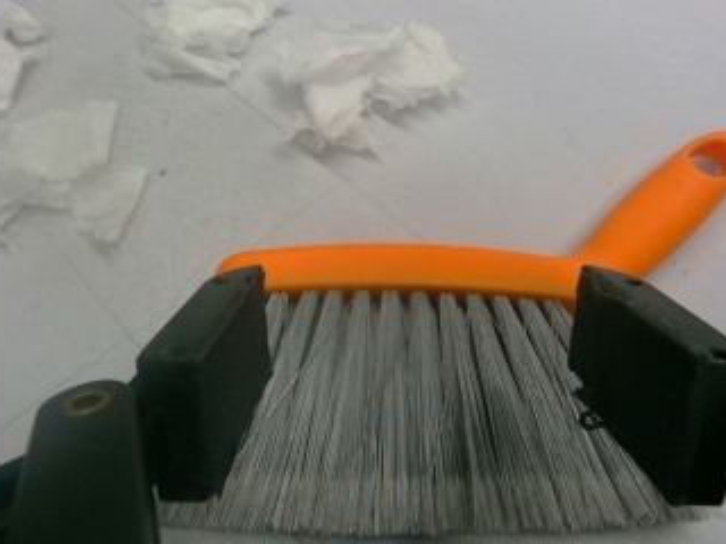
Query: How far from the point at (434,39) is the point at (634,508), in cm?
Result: Roughly 19.6cm in a straight line.
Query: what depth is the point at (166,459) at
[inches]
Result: 2.8in, roughly.
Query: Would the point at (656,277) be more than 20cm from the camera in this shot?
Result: No.
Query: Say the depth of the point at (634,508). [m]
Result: It's 0.094m away.
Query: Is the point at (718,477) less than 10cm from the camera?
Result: Yes.
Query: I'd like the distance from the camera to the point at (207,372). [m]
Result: Around 0.070m.
